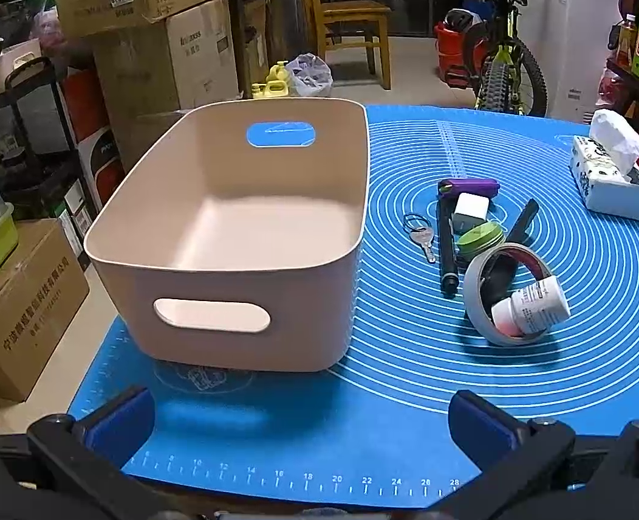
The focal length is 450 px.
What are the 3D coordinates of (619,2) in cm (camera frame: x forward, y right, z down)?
(112.4, 104.3, -90.8)

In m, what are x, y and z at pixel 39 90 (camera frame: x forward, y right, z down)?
(0.964, -0.728, -0.457)

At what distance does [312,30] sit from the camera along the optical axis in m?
2.045

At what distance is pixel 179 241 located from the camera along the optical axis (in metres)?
0.463

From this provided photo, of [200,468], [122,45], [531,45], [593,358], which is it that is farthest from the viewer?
[531,45]

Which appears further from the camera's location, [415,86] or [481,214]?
[415,86]

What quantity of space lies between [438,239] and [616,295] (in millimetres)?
202

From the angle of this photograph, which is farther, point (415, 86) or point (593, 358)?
point (415, 86)

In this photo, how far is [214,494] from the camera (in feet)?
0.891

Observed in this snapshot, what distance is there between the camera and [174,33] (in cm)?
97.7

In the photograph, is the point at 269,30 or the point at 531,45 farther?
the point at 269,30

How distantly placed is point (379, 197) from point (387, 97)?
1.752 m

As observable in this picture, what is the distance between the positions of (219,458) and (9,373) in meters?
0.778

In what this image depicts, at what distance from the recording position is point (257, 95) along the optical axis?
64.56 inches

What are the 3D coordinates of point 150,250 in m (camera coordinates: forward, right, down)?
(0.404, -0.158, -0.010)

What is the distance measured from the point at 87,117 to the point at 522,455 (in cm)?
129.7

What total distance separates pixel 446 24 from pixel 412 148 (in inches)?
77.44

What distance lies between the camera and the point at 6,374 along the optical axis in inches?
30.53

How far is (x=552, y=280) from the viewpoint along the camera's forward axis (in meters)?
0.326

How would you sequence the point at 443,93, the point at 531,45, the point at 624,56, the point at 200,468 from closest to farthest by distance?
the point at 200,468, the point at 624,56, the point at 531,45, the point at 443,93

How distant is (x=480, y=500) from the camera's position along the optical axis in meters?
0.062

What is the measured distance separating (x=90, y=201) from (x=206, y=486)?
113.7 cm

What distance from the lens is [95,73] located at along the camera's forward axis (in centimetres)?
107.4
